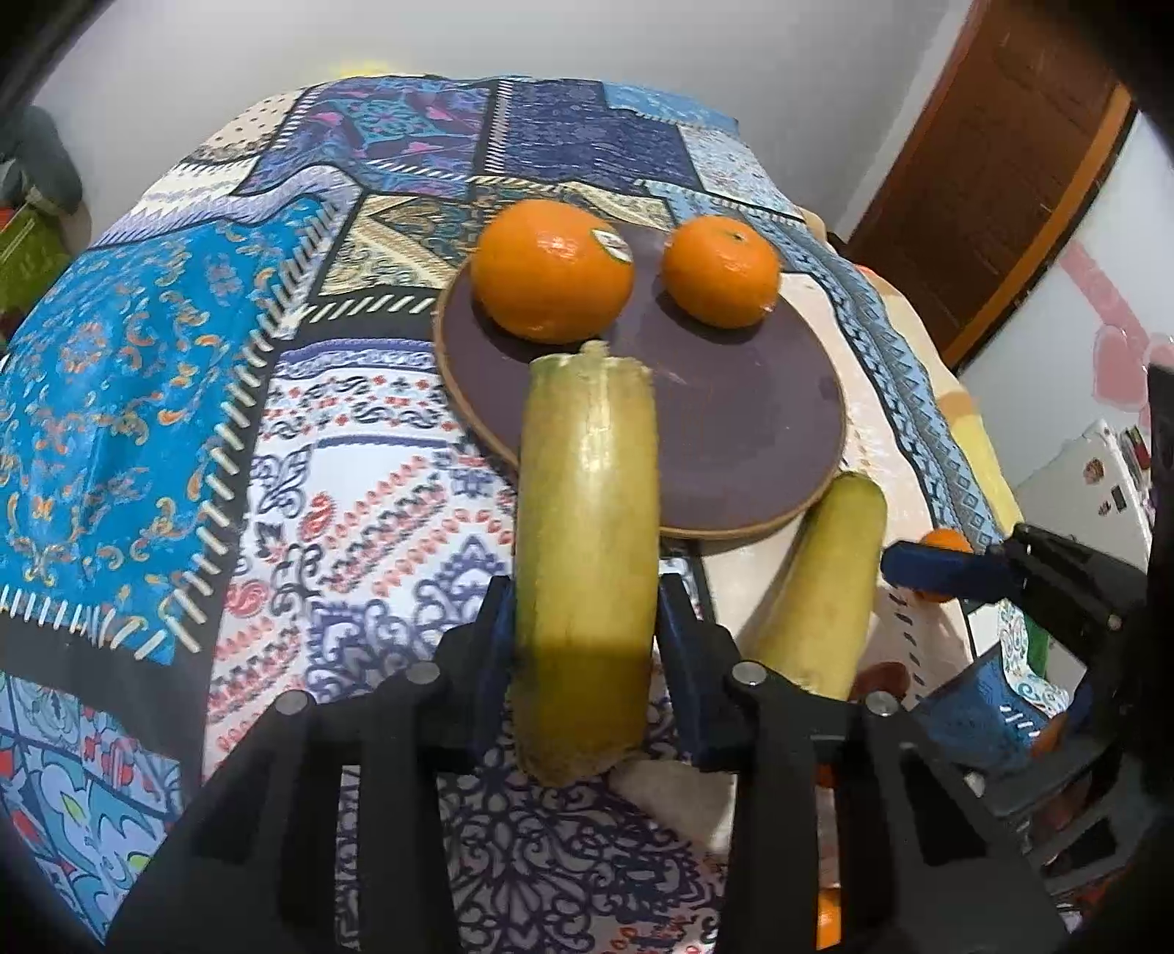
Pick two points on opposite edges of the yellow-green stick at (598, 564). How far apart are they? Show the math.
Physical size: about 3.4 cm
Endpoints: (515, 561), (657, 567)
Size in pixels = sqrt((657 - 515)^2 + (567 - 561)^2) = 142 px
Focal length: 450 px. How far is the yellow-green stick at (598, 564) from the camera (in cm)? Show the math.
Distance from the camera = focal length * physical size / size in pixels = 450 * 3.4 / 142 = 10.8 cm
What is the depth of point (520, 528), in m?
0.110
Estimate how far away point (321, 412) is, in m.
0.148
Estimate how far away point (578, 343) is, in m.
0.189
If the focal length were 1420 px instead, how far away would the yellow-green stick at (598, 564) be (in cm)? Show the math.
Distance from the camera = focal length * physical size / size in pixels = 1420 * 3.4 / 142 = 34.0 cm
